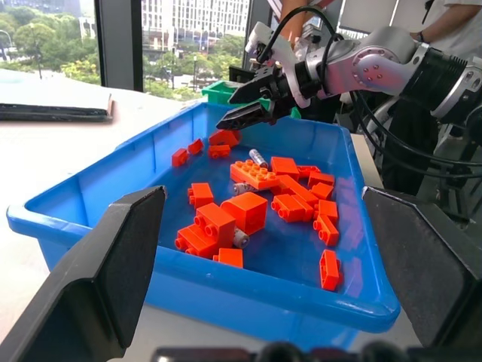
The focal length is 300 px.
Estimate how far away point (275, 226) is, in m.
0.297
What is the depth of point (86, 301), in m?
0.060
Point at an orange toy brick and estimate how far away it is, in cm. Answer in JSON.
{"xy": [248, 207], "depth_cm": 26.7}
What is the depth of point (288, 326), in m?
0.173
